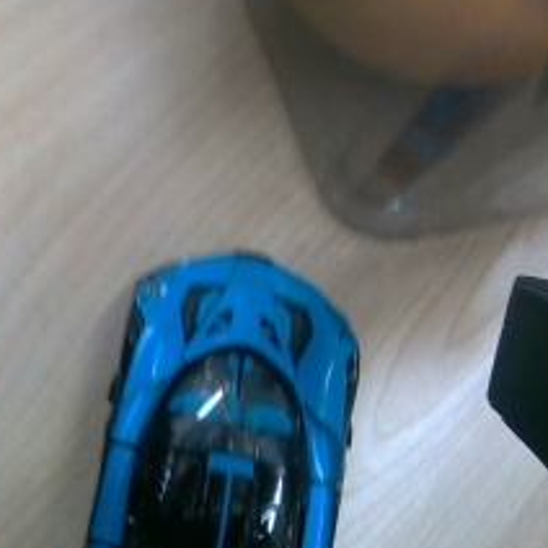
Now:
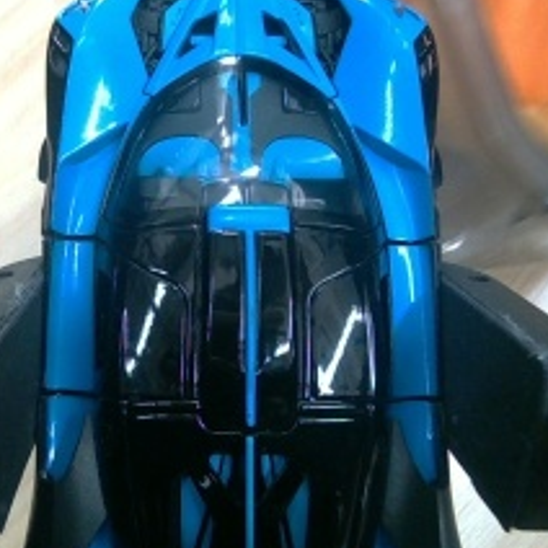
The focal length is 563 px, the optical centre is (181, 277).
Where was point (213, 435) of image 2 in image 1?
moved
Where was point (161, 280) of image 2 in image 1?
moved
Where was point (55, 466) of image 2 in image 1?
moved
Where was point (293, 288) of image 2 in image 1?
moved
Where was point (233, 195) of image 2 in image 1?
moved
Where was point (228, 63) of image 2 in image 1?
moved
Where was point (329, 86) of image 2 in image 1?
moved
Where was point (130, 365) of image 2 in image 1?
moved
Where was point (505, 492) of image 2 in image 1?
on the gripper
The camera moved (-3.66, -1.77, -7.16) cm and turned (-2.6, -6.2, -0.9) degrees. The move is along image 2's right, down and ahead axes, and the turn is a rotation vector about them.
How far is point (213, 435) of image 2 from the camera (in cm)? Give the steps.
In image 1: it moved, so can't triangulate
Depth ≈ 7.8 cm
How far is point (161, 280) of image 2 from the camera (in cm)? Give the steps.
In image 1: it moved, so can't triangulate
Depth ≈ 8.1 cm
